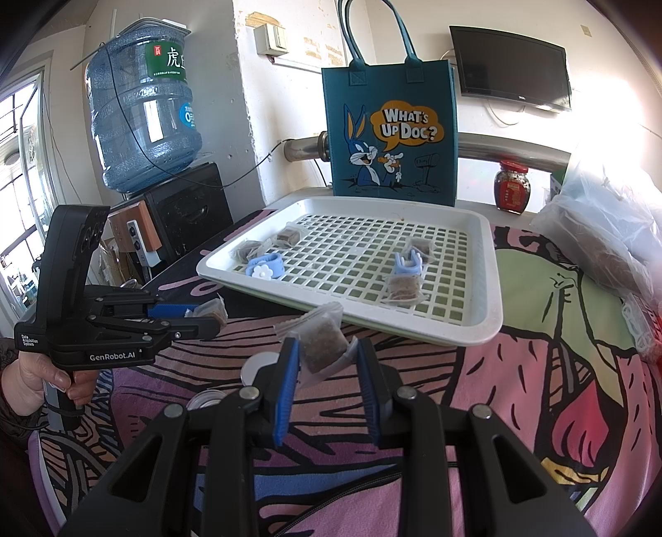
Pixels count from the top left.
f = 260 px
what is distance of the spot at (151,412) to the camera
15.2 cm.
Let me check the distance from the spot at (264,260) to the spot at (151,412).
About 19.8 cm, straight-line.
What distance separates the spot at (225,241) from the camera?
The camera is 41.5 cm from the spot at (225,241).
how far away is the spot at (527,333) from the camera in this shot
That's 17.1 cm.
